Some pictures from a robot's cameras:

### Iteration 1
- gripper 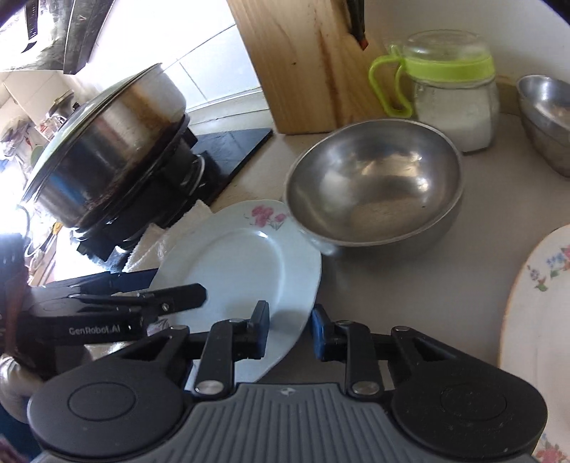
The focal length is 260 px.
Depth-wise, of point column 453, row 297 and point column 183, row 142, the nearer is point column 453, row 297.

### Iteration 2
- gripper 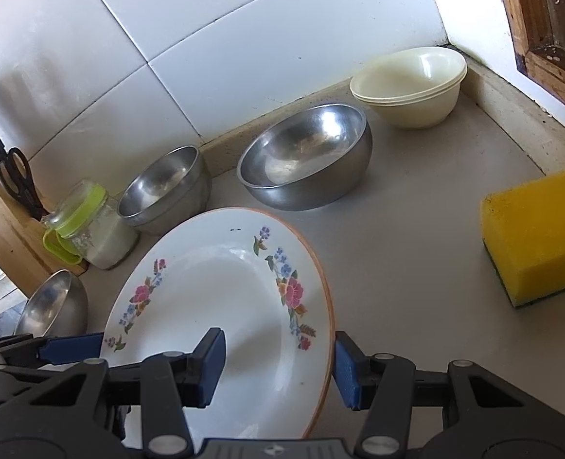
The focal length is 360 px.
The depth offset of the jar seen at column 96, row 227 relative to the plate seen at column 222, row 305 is 20 cm.
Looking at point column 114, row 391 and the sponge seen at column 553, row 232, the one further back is the sponge seen at column 553, row 232.

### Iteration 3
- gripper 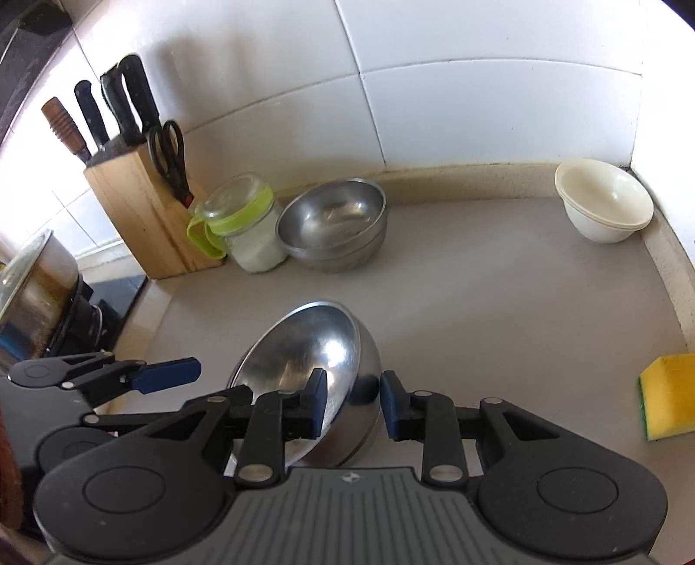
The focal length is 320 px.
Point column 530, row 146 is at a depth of 29 cm.
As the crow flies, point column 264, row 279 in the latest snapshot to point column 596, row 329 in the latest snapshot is 35 cm.

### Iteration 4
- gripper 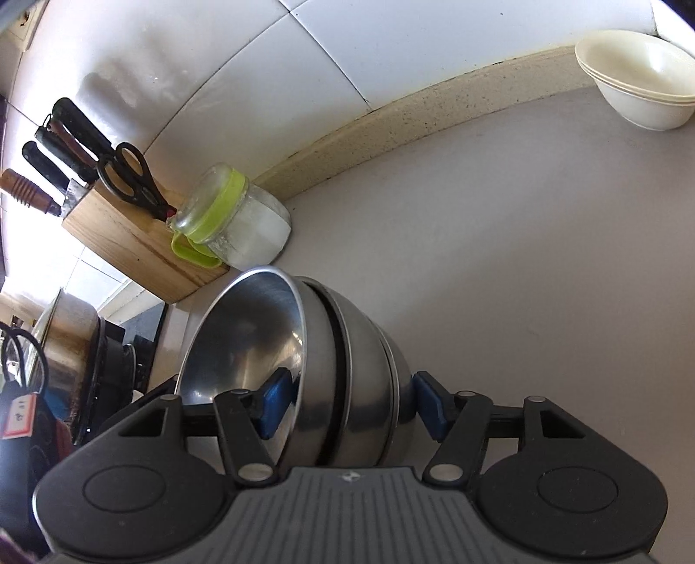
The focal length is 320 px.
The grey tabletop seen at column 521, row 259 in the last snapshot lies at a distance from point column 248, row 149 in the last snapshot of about 30 cm.
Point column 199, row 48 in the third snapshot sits 25 cm from the camera.
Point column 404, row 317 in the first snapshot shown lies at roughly 14 cm from the camera.
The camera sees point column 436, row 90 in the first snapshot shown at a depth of 15 cm.
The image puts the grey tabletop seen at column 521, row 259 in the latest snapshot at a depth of 17 cm.
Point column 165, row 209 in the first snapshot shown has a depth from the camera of 32 cm.
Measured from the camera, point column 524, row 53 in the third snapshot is 21 cm away.
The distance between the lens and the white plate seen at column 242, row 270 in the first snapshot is 19 cm.
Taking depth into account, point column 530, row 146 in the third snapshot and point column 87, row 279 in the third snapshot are 90 cm apart.
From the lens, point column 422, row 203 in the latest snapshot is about 24 cm away.
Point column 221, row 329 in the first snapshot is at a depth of 9 cm.
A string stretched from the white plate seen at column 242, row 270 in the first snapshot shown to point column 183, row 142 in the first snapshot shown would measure 28 cm.
